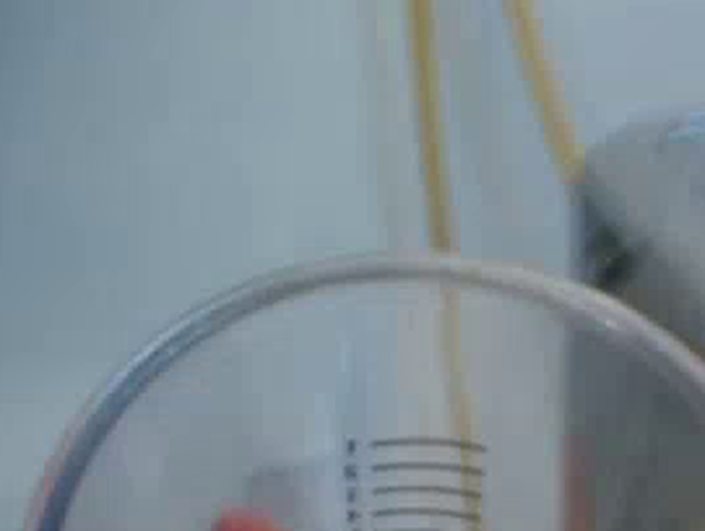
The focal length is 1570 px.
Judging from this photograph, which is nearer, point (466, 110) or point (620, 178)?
point (620, 178)

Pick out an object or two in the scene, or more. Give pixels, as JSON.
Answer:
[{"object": "measuring glass", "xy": [414, 467]}]

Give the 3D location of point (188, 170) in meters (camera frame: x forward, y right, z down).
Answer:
(1.055, -0.109, -0.063)

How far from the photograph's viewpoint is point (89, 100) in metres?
1.02

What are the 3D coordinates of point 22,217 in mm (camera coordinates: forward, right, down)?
(1048, -218, -32)

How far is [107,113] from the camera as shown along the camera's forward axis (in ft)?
3.36

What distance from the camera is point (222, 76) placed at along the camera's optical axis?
3.377 ft

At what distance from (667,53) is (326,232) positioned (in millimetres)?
260

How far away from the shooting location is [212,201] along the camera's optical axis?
1.07 metres

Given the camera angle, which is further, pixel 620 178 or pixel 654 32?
pixel 654 32

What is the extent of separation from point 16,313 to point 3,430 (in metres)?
0.10

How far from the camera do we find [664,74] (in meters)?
1.07

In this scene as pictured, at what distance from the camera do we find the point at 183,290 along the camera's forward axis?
3.594 ft

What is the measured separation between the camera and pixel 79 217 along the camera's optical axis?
105.6 cm

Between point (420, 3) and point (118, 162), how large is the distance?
0.729 feet

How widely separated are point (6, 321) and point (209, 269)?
0.14m

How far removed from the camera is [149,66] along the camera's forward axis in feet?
3.33
